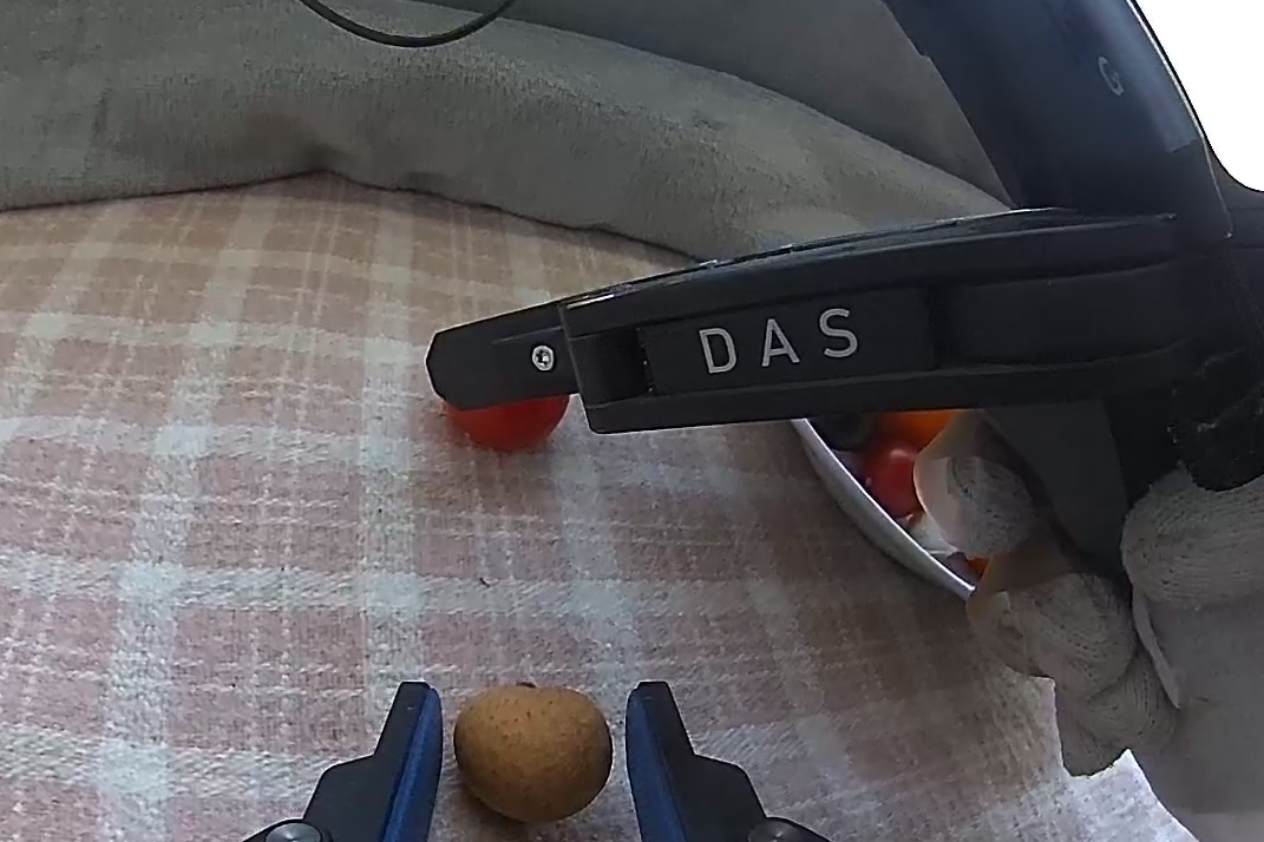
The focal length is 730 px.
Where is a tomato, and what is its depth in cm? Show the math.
Position in the image: (509, 427)
Edges: (455, 429), (561, 422)
Size in the image = √((561 - 455)² + (429 - 422)²) = 106 px
Real size ≈ 2.6 cm
Depth = focal length × real size / size in the image = 730 × 2.6 / 106 = 17.9 cm
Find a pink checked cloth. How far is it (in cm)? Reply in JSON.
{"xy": [19, 500], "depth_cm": 12.9}
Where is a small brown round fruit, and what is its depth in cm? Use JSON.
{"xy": [532, 754], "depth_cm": 11.2}
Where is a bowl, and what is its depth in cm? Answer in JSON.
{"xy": [875, 512], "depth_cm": 16.4}
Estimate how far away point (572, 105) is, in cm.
23.2
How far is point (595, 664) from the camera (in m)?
0.154
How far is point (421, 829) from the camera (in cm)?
9.4
